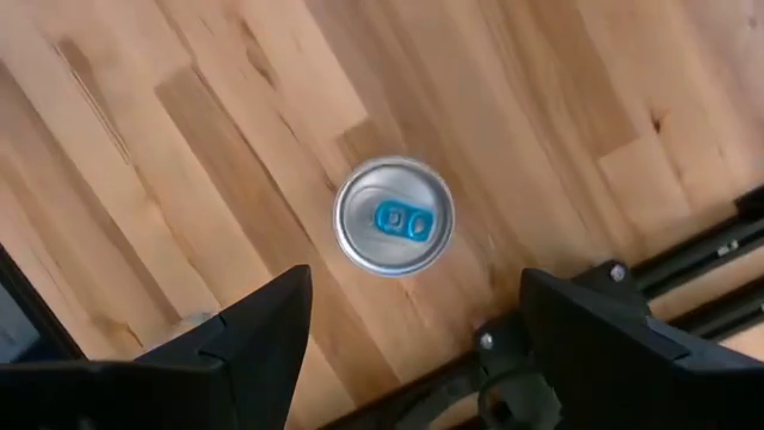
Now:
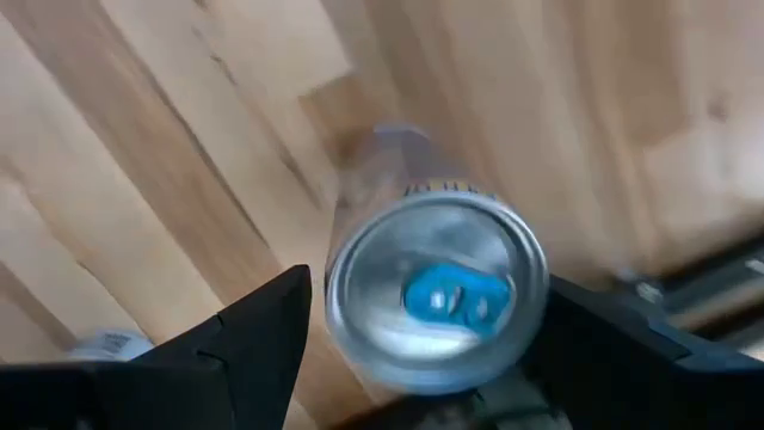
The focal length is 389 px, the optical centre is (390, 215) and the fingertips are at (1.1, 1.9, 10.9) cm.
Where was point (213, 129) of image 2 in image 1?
[278, 164]
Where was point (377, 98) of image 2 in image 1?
[388, 135]
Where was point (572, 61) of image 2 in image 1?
[529, 97]
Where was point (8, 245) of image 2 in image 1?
[146, 247]
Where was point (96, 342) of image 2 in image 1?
[194, 318]
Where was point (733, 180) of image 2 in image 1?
[686, 181]
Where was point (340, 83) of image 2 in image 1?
[362, 126]
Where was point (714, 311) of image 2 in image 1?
[690, 295]
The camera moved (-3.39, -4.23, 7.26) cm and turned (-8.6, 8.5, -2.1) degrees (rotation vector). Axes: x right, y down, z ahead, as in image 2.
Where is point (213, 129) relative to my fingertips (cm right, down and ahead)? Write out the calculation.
Same point in image 1: (278, 164)
Lens distortion: small
Corrected for the turn = (278, 164) rotated by (8.6, -8.5, 2.1) degrees = (210, 92)
Disparity in y = 92 − 129 = -37 px
Pixels from centre = 92 − 215 = -123 px
Depth = (focal length × move down − pixels from centre × move ahead) / disparity = (389 × (-4.23) − (-123) × 7.26) / (-37) = (-1645.47 − (-892.98)) / (-37) = -752.49 / (-37) = 20.3 cm
Right of the camera = (x − centre x) × depth / focal length = (213 − 390) × 20.3 / 389 = -9.2 cm
Down from the camera = (y − centre y) × depth / focal length = (129 − 215) × 20.3 / 389 = -4.5 cm
From the fingertips = (right, down, depth) − fingertips = (-9.2, -4.5, 20.3) − (1.1, 1.9, 10.9) = (-10.3, -6.4, 9.4) cm
Would closing now pinch that exact spot? no
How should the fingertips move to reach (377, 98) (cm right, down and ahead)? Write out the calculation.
Same point in image 1: (388, 135)
Lens distortion: small
Corrected for the turn = (388, 135) rotated by (8.6, -8.5, 2.1) degrees = (333, 69)
Disparity in x = 333 − 377 = -44 px
Pixels from centre = 333 − 390 = -57 px
Depth = (focal length × move right − pixels from centre × move ahead) / disparity = (389 × (-3.39) − (-57) × 7.26) / (-44) = (-1318.71 − (-413.82)) / (-44) = -904.89 / (-44) = 20.6 cm
Right of the camera = (x − centre x) × depth / focal length = (377 − 390) × 20.6 / 389 = -0.7 cm
Down from the camera = (y − centre y) × depth / focal length = (98 − 215) × 20.6 / 389 = -6.2 cm
From the fingertips = (right, down, depth) − fingertips = (-0.7, -6.2, 20.6) − (1.1, 1.9, 10.9) = (-1.8, -8.1, 9.7) cm
Would closing now pinch that exact spot? no
